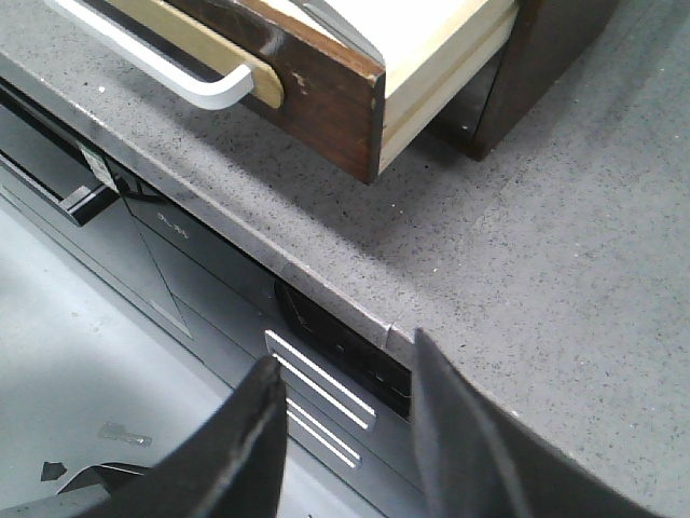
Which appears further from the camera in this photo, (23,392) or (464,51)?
(23,392)

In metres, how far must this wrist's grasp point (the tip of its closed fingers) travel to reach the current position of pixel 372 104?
0.157

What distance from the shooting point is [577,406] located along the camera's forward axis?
1.112 feet

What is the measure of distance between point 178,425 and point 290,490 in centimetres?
28.8

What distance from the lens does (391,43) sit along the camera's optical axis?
0.337 meters

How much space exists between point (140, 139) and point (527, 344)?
0.343 m

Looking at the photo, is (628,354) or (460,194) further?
(460,194)

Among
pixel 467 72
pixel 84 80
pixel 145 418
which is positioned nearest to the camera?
pixel 467 72

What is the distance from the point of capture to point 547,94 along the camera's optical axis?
0.494 meters

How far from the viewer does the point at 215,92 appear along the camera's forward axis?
27.3cm

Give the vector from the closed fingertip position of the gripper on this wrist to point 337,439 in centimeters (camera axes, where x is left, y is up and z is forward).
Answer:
(0.9, -25.8, 68.3)

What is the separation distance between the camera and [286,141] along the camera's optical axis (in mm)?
447

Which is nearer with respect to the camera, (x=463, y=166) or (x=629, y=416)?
(x=629, y=416)

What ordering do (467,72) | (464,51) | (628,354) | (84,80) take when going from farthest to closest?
(84,80)
(628,354)
(467,72)
(464,51)

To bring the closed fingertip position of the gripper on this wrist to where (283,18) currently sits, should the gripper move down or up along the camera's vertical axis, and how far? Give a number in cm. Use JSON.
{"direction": "up", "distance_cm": 13.7}

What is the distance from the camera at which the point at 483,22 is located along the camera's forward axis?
0.293 meters

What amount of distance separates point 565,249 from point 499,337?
95mm

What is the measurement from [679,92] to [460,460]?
553 millimetres

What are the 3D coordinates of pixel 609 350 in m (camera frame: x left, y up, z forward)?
(-0.180, -0.070, 0.360)

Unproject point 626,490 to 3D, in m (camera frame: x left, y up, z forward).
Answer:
(-0.167, -0.143, 0.313)

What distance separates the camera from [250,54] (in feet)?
0.903

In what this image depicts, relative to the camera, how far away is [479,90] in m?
0.392

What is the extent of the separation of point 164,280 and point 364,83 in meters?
0.666

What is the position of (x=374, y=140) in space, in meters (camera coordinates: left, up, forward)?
(-0.016, 0.053, 0.264)

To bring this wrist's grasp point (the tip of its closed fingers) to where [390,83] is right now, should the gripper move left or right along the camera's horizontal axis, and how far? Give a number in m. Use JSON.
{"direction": "right", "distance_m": 0.020}

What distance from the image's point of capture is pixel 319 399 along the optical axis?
70.0cm

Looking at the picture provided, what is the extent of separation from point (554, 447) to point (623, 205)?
20.9cm
